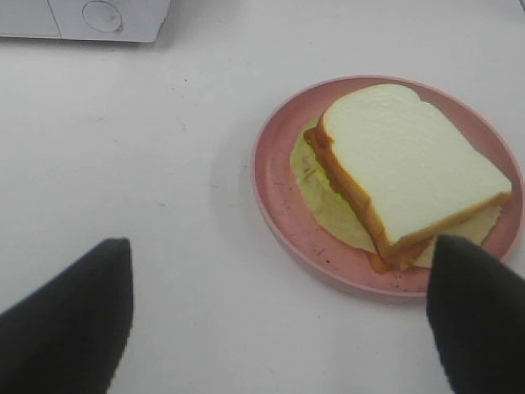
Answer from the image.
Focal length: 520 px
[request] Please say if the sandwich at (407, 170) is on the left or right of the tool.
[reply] right
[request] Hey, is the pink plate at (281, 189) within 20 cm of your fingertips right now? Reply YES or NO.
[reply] NO
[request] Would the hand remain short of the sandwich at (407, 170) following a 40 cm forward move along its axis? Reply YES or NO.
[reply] NO
